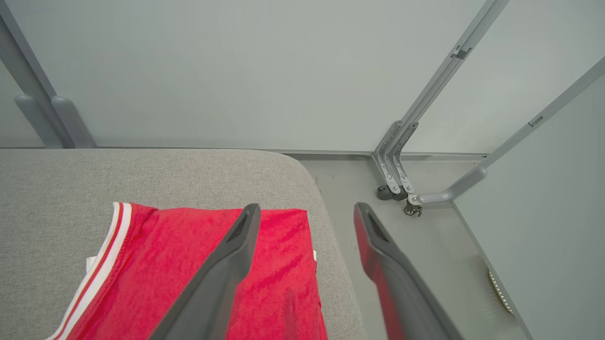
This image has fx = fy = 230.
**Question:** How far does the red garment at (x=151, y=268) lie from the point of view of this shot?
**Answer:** About 20.3 cm

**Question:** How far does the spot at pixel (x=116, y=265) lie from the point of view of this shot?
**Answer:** About 20.0 cm

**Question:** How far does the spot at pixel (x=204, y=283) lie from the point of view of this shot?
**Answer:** About 6.6 cm

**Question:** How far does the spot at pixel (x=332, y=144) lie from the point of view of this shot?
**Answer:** About 85.6 cm

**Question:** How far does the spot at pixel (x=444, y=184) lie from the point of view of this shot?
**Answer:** About 105.9 cm

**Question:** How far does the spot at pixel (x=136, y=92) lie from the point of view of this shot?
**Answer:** About 53.8 cm

